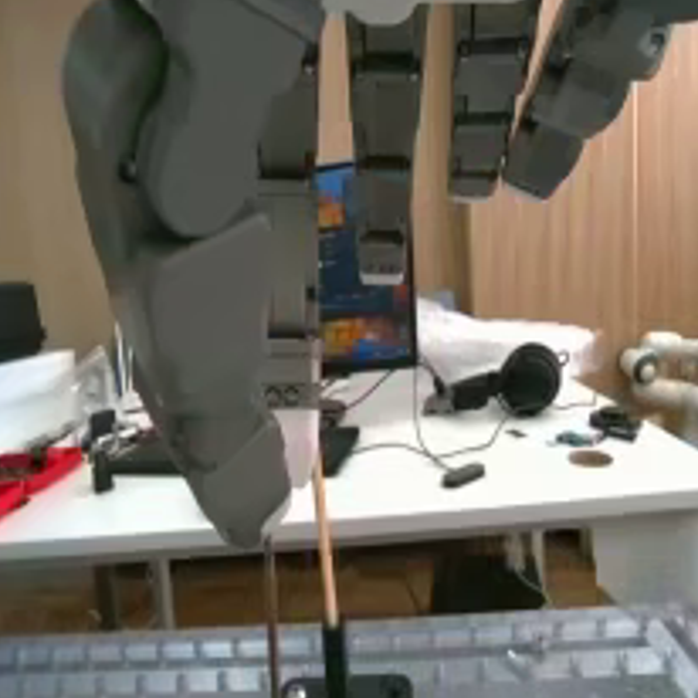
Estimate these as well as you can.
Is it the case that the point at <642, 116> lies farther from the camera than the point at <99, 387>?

Yes

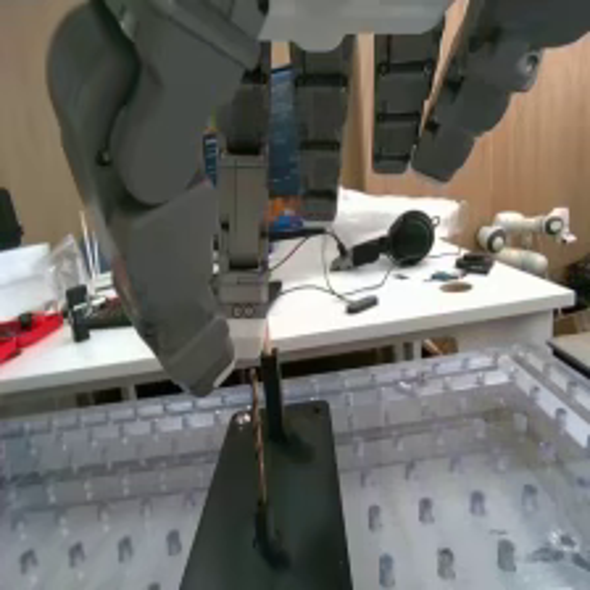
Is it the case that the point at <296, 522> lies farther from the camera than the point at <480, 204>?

No

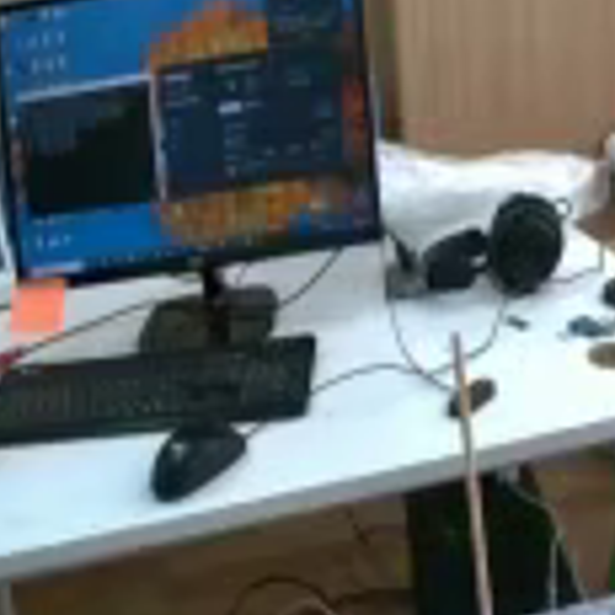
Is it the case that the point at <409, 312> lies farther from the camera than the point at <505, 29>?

No

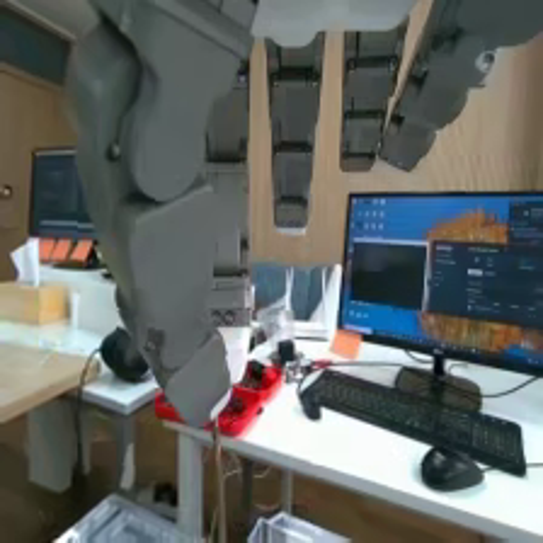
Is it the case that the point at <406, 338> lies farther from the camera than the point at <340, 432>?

Yes

